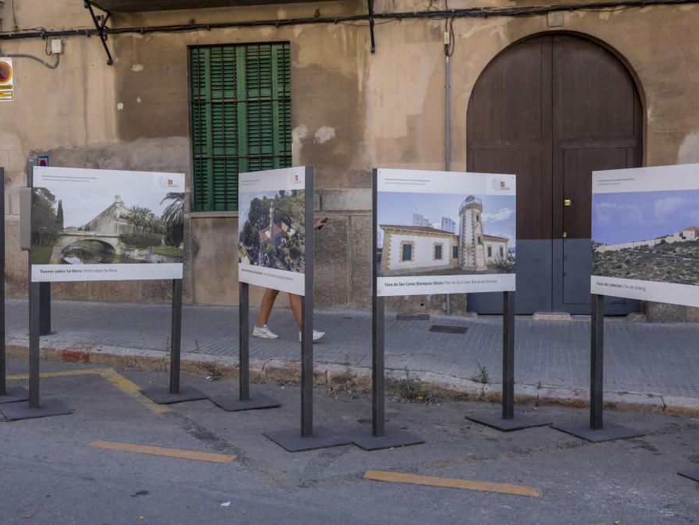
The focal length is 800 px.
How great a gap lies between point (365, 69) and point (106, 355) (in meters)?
4.95

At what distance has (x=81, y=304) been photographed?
11184 mm

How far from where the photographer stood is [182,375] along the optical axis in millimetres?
7701

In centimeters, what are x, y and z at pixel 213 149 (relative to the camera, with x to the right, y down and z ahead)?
(-190, -157, 1107)

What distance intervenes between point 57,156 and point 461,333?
6349mm

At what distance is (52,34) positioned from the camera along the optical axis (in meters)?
11.2

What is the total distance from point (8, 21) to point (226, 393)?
7375 millimetres

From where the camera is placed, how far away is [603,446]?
5407 millimetres

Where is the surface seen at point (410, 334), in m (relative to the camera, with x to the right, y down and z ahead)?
(0.69, 0.81, 8.91)

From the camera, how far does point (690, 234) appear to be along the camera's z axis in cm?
511

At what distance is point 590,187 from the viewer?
32.7ft

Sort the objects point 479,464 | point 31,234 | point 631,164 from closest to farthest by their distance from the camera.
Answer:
point 479,464 → point 31,234 → point 631,164

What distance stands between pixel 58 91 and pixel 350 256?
4.82 meters

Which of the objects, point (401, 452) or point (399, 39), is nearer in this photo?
point (401, 452)

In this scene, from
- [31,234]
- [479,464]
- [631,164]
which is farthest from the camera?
[631,164]

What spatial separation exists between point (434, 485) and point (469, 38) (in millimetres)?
6970

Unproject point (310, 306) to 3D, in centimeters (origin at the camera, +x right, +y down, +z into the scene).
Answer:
(-27, 30, 541)

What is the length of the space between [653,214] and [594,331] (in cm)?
99

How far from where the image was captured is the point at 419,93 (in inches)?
404

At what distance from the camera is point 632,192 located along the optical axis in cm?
548

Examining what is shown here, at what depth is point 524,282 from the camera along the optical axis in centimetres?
1021
